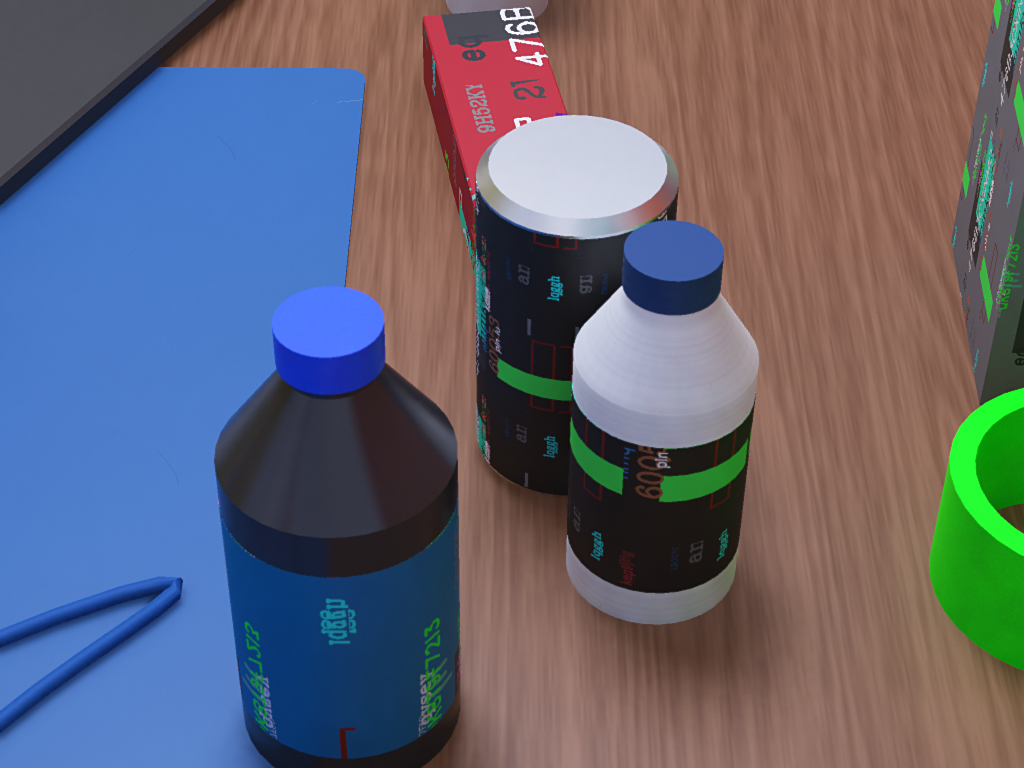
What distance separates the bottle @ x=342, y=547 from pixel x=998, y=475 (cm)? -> 26.2 centimeters
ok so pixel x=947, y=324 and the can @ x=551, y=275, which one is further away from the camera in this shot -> Pixel x=947, y=324
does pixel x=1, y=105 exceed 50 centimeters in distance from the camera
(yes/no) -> Yes
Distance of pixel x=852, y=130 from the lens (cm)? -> 90.9 centimeters
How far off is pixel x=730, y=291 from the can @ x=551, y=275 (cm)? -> 17.4 centimeters
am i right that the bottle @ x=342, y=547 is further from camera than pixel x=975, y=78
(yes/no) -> No
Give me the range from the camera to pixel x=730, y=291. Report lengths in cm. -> 82.3 centimeters
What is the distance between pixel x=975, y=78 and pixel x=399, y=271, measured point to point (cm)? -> 29.2 centimeters
